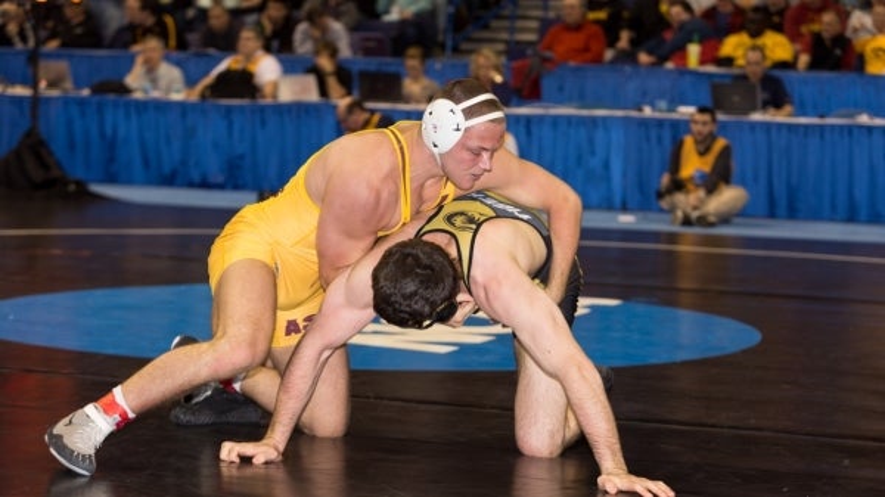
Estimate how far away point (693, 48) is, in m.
15.945
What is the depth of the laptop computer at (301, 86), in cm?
1547.7
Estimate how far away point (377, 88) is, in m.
15.352
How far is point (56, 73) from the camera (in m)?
16.344
